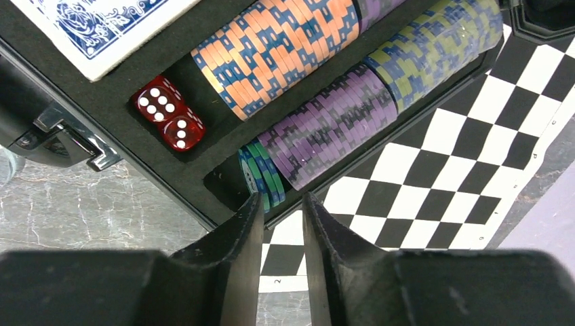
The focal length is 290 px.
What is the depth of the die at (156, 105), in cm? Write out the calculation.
Physical size: about 2.0 cm
Edge pixels: (143, 115), (177, 90)
Apparent size = sqrt((177 - 143)^2 + (115 - 90)^2) = 42 px
Depth = focal length * physical size / apparent size = 290 * 2.0 / 42 = 13.8 cm
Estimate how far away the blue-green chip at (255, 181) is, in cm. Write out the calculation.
Physical size: about 3.7 cm
Edge pixels: (242, 148), (267, 212)
Apparent size = sqrt((267 - 242)^2 + (212 - 148)^2) = 69 px
Depth = focal length * physical size / apparent size = 290 * 3.7 / 69 = 15.6 cm
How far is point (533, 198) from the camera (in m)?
0.35
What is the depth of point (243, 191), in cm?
19.2
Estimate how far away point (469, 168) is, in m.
0.29
